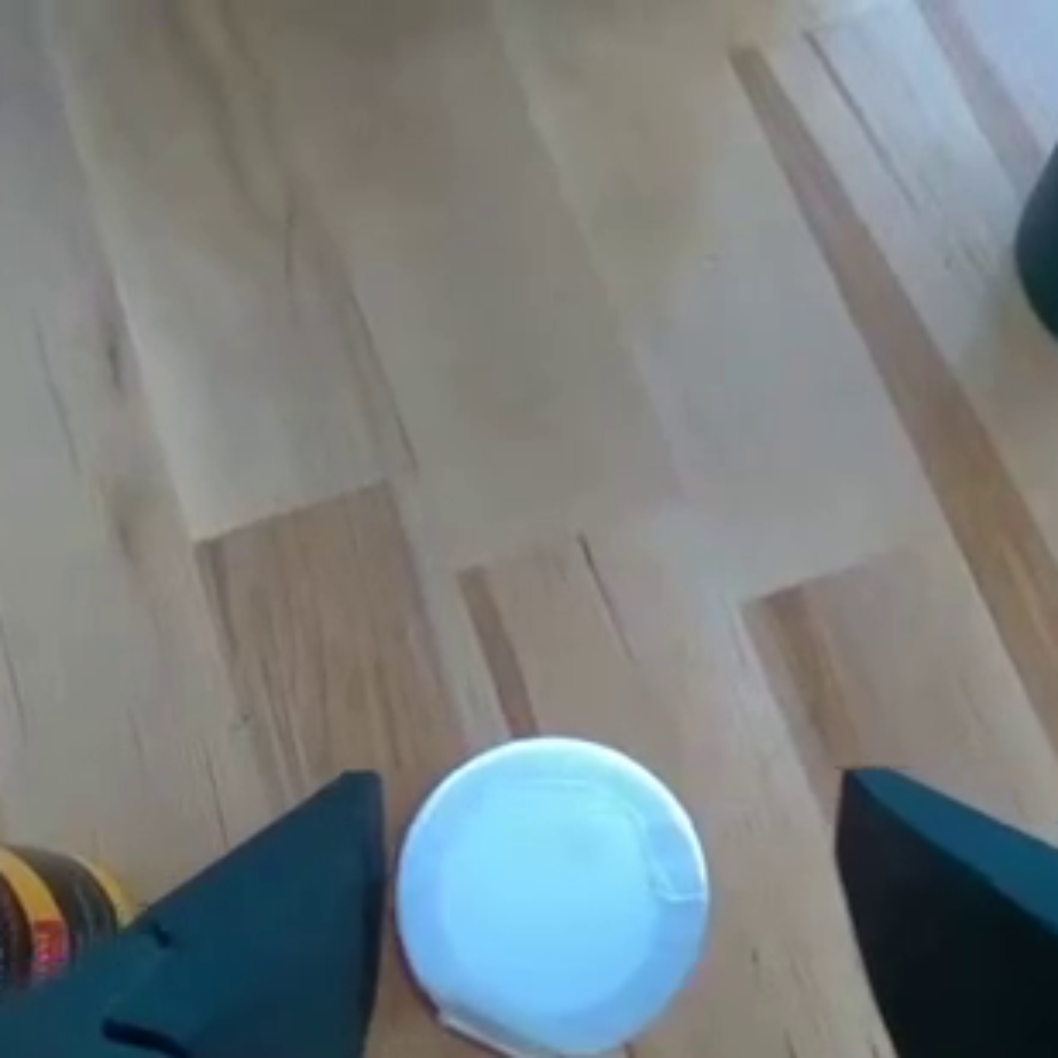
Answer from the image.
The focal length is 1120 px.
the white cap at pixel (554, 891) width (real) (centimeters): 2.6
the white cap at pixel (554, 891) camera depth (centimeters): 9.5
